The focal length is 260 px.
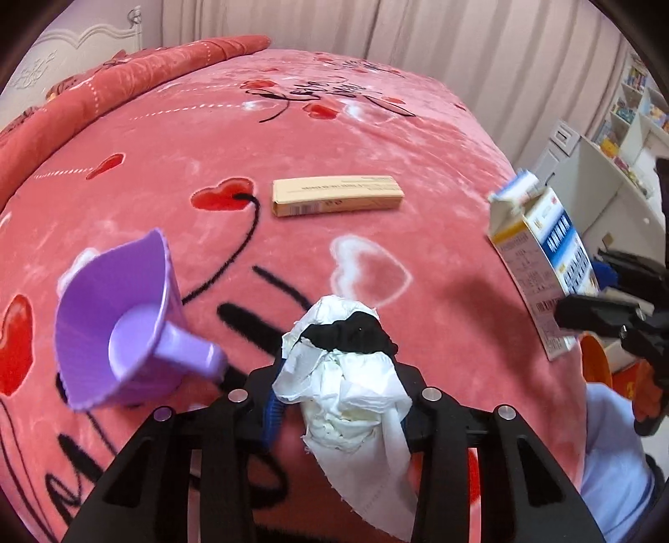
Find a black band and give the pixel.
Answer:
(347, 332)

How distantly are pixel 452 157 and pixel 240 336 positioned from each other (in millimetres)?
314

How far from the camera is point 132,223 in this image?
147 mm

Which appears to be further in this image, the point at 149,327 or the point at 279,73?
the point at 279,73

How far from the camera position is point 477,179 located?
0.255 meters

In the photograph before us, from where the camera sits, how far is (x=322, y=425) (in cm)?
7.6

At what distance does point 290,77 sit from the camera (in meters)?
0.457

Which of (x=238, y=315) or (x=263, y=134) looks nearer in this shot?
(x=238, y=315)

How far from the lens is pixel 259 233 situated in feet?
0.498

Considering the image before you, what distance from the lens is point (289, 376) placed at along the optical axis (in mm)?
85

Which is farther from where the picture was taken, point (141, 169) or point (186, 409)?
point (141, 169)

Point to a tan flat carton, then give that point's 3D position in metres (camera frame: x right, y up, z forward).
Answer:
(337, 195), at (0.003, 0.060, 0.159)

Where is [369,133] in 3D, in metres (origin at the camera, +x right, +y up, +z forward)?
(0.045, 0.184, 0.265)

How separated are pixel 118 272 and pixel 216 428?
0.081 m

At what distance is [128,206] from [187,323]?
0.133 meters

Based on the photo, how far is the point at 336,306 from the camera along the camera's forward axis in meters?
0.102

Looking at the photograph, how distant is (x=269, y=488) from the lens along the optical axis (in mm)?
81

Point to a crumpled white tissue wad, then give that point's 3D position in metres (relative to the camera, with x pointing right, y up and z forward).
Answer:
[347,389], at (0.005, -0.031, 0.074)

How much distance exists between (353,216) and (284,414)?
5.03 inches

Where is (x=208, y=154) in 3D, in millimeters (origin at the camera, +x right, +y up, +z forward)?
(-120, 131, 206)

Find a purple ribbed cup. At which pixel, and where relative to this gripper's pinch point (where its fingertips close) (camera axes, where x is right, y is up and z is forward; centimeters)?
[117,322], offset (-11.7, 1.6, -2.7)
